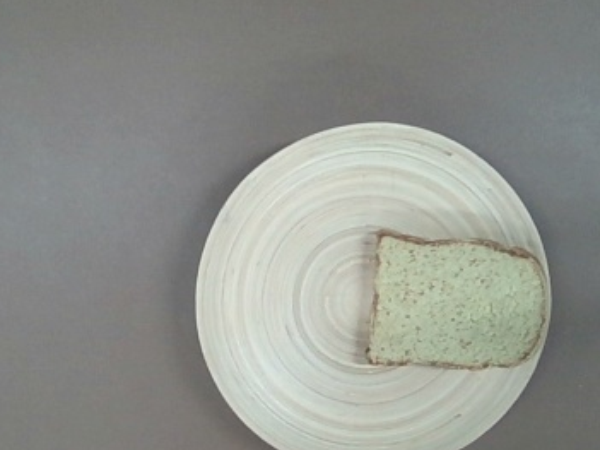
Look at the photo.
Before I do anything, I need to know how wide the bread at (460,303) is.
13.9 cm
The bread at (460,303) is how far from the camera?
56.3 cm
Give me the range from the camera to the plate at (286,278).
59.1 cm
